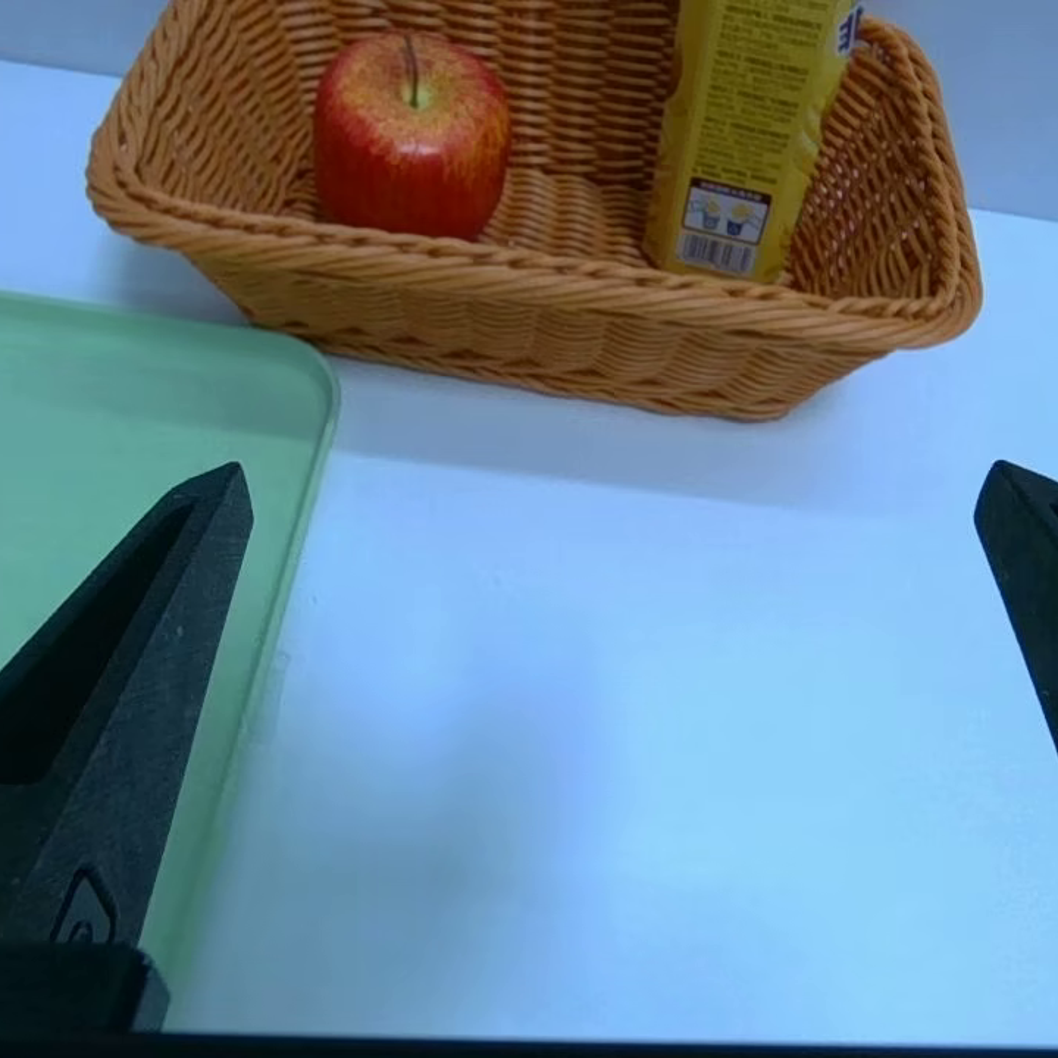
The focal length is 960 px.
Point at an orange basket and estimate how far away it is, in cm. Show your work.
Pixel: (537, 306)
Opposite edges: (93, 146), (972, 237)
Size in the image = sqrt((972 - 93)^2 + (237 - 146)^2) = 884 px
Real size ≈ 29.3 cm
Depth = focal length * real size / size in the image = 960 * 29.3 / 884 = 31.8 cm
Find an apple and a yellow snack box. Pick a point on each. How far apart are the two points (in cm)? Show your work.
Apple: at (412, 127), depth ≈ 33.9 cm
Yellow snack box: at (764, 49), depth ≈ 31.7 cm
Offset in the image plane ≈ 12.2 cm
Depth offset = 33.9 - 31.7 = 2.2 cm
Straight-line distance = sqrt(offset in the image plane^2 + depth offset^2) = sqrt(12.2^2 + 2.2^2) = 12.4 cm
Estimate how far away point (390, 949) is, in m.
0.26
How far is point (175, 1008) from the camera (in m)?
0.25
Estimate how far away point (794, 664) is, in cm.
32.7
